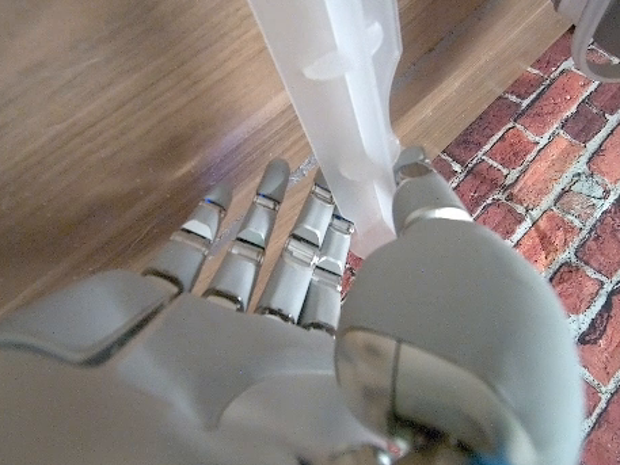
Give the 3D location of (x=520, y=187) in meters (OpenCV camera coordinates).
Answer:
(0.378, -0.074, 0.541)

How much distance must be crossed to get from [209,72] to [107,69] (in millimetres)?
49

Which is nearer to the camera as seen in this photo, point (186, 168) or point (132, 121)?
point (132, 121)

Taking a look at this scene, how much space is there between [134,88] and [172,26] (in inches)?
1.27

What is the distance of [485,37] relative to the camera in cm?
39.2

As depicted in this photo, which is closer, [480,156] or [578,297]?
[578,297]

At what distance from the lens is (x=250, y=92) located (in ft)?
0.639

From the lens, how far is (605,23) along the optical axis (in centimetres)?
21.2

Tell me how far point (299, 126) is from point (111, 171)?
137 millimetres

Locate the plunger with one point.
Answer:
(341, 68)

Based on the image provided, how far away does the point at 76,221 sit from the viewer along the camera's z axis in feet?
0.552

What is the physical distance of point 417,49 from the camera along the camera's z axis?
298 mm

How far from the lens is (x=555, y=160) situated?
55.3 cm

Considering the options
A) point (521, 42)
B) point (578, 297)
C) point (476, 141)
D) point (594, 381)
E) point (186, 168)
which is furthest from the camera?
point (476, 141)

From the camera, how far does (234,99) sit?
0.190 meters

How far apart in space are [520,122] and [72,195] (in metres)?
0.716

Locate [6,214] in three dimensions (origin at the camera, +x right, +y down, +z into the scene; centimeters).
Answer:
(-14.2, -0.7, 14.3)

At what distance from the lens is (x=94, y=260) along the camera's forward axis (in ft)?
0.628
